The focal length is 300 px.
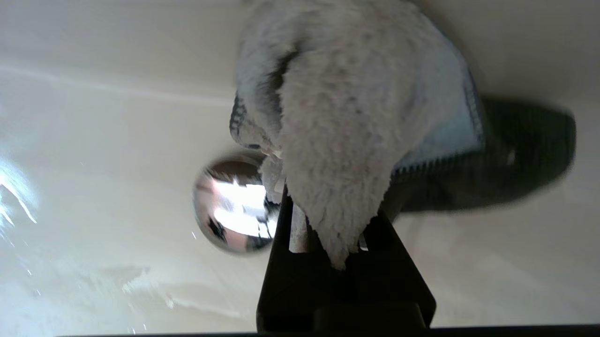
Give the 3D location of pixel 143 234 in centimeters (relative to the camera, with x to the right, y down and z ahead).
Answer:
(-12.4, 5.2, 23.9)

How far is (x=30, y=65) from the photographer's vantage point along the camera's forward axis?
228 mm

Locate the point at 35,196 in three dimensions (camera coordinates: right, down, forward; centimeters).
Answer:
(-21.5, 2.3, 24.3)

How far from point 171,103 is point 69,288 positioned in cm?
18.2

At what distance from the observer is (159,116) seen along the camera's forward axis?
22.2 cm

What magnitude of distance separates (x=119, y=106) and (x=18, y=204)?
4.99 inches

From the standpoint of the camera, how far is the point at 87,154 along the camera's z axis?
23.1cm

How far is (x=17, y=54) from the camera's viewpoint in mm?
229

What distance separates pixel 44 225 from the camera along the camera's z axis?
0.244 meters

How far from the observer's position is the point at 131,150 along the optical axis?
227mm

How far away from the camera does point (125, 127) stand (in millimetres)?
225

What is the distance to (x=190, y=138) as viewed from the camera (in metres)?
0.220

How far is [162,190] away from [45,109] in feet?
0.364

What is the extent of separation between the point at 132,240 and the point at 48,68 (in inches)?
5.80

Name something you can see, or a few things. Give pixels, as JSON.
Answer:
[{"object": "towel", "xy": [356, 107]}]
